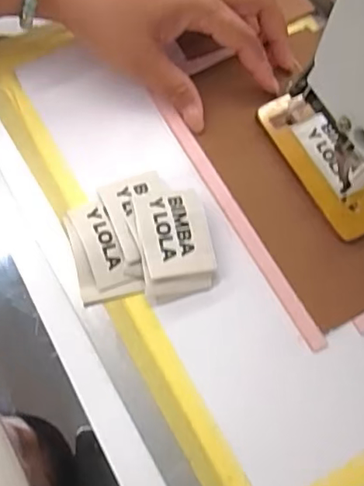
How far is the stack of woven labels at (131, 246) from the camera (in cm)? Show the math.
Edges: (73, 256), (208, 224)
Physical size ≈ 8.3 cm
Size in pixels = √((208 − 73)² + (256 − 224)²) = 139 px
Focal length ≈ 560 px
Distance = focal length × physical size ÷ size in pixels = 560 × 8.3 ÷ 139 = 33.4 cm
